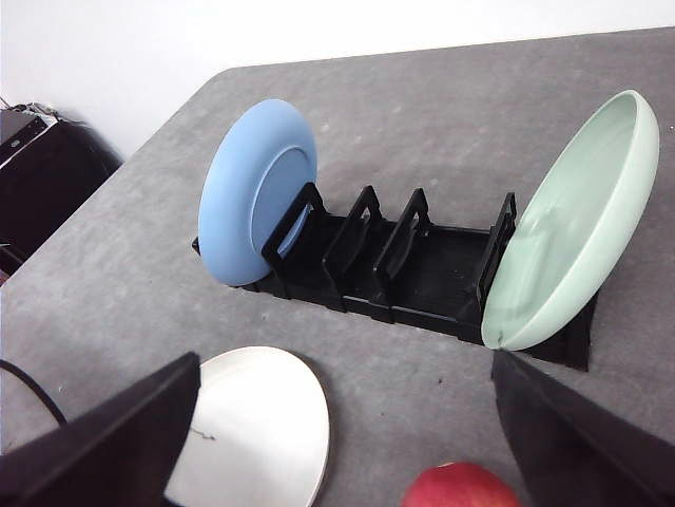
In camera coordinates, the pale green plate at pixel (575,226) has a depth of 37.8 cm.
The spot at (193,443) has a depth from the camera of 45.4 cm.
The estimated depth of the spot at (91,257) from the camera is 75.0 cm.
The black dish rack at pixel (390,275) is more remote from the camera than the red fruit at pixel (464,487) by 16.2 cm.
